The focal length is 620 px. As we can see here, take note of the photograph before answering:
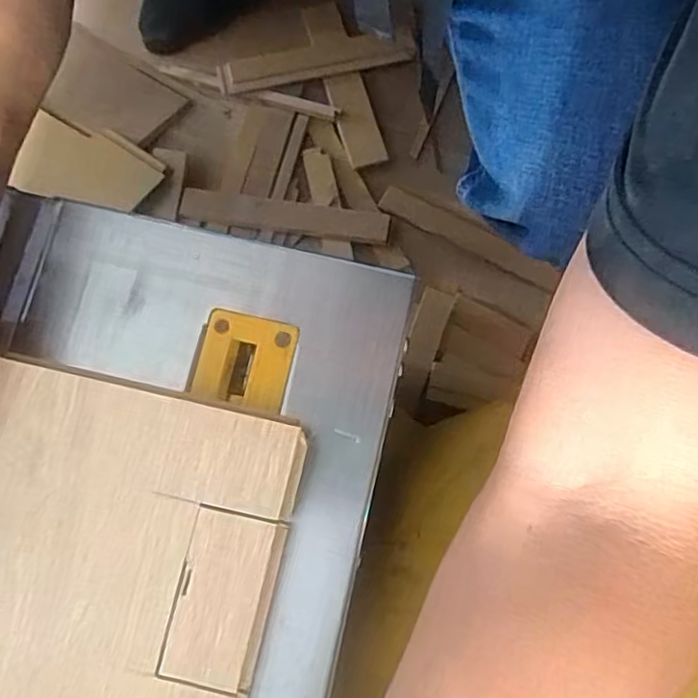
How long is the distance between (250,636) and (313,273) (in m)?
0.18

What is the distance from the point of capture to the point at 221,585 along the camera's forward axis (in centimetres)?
29.0

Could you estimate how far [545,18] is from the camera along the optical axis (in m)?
0.29

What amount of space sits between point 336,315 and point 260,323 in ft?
0.14

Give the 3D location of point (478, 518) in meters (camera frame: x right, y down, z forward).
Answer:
(0.049, 0.065, 0.239)

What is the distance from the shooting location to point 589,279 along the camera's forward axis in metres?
0.19

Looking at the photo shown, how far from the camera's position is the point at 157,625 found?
287 mm

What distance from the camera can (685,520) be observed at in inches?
7.21

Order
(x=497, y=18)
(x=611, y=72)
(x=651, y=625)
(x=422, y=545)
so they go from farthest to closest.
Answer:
1. (x=422, y=545)
2. (x=497, y=18)
3. (x=611, y=72)
4. (x=651, y=625)

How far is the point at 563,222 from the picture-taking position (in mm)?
276

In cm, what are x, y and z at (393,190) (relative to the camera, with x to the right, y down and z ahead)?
(4.6, -16.3, 64.4)

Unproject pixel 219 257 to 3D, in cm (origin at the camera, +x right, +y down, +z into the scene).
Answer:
(-7.2, -5.1, 34.6)

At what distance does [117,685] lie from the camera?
0.927 feet

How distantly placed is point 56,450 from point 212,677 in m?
0.13

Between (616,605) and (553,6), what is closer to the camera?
(616,605)

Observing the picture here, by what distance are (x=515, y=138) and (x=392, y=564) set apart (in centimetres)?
24.6

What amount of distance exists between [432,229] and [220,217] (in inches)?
8.40

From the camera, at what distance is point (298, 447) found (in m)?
0.30

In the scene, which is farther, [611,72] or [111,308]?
[111,308]

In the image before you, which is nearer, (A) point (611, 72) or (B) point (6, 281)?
(A) point (611, 72)

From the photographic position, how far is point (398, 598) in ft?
1.16

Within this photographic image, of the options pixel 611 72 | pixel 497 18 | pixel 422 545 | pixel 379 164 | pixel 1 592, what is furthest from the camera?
pixel 379 164

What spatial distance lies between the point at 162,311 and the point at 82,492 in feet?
0.33
